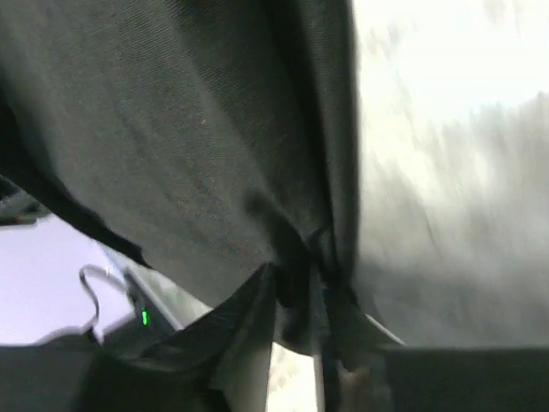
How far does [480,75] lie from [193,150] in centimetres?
8.9

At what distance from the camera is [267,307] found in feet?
0.377

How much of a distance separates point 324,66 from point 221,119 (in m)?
0.033

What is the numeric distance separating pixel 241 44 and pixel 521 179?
0.223 feet

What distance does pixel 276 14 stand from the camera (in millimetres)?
97

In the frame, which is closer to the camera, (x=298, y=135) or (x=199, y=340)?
(x=199, y=340)

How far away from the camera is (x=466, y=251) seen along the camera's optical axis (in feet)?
0.297

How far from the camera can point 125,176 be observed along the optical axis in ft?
0.616

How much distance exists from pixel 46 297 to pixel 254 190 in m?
0.724

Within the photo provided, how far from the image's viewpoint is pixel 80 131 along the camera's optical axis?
0.193 m

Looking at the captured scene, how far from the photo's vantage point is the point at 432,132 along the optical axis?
84mm

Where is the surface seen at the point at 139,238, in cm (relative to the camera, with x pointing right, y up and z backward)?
(-7.1, -1.7, -22.8)

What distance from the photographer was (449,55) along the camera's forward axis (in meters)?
0.073

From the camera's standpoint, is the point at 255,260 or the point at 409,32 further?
the point at 255,260

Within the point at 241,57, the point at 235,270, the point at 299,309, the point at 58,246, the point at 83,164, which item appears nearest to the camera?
the point at 241,57

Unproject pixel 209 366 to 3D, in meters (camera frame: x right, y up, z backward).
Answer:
(-0.010, -0.024, -0.063)

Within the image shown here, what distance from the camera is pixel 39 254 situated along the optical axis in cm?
71.5

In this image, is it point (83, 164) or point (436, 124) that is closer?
point (436, 124)

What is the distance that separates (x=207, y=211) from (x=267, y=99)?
2.37 inches

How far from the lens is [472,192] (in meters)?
0.082

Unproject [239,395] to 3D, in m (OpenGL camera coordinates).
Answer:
(-0.006, -0.032, -0.072)

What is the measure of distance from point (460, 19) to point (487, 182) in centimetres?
3.0

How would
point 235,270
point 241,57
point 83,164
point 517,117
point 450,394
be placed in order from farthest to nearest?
point 83,164, point 235,270, point 241,57, point 517,117, point 450,394
